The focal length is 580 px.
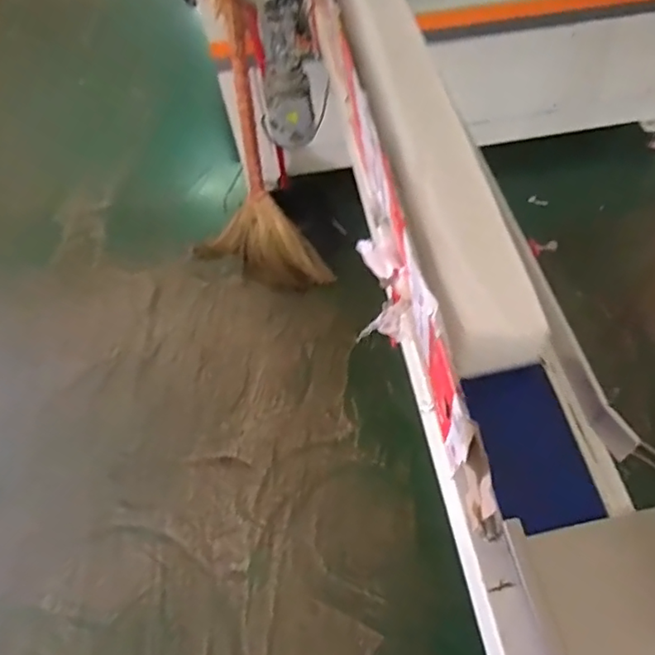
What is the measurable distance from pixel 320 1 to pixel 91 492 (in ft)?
4.078

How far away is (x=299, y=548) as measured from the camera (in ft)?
4.503

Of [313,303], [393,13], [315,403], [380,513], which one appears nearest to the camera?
[393,13]

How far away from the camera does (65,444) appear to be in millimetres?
1600

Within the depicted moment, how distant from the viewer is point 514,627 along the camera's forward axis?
497mm

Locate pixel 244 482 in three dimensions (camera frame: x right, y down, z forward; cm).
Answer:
(-19.8, 37.6, 145.6)

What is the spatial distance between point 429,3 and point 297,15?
1.791 ft

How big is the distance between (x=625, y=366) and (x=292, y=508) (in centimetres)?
98.9

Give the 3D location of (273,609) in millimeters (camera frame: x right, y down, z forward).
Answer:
(-113, 610, 1303)

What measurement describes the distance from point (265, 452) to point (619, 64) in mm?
1586

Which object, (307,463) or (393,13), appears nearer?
(393,13)

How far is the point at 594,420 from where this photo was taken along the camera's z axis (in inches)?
22.15

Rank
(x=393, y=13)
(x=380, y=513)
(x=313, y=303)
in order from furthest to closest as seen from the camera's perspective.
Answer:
(x=313, y=303)
(x=380, y=513)
(x=393, y=13)

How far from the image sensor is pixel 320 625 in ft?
4.247

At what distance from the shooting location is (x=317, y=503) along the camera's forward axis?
1414 millimetres

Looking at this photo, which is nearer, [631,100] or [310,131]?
[310,131]

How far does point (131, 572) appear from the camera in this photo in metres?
1.391

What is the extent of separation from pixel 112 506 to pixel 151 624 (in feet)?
0.985

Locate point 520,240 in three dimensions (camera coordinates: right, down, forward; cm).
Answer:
(21.7, -9.8, 62.7)

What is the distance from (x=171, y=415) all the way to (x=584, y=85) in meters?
1.610

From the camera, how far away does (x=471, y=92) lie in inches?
68.19

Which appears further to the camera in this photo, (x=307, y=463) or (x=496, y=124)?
(x=496, y=124)

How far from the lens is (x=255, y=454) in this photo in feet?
4.890
